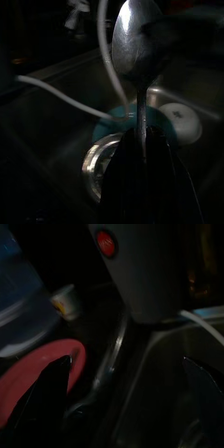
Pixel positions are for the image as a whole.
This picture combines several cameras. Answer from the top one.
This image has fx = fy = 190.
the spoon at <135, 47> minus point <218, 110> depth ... -42 centimeters
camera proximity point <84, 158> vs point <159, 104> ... point <84, 158>
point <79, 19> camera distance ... 42 centimeters
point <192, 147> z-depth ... 48 centimeters
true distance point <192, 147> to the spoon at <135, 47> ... 44 centimeters
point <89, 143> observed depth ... 49 centimeters
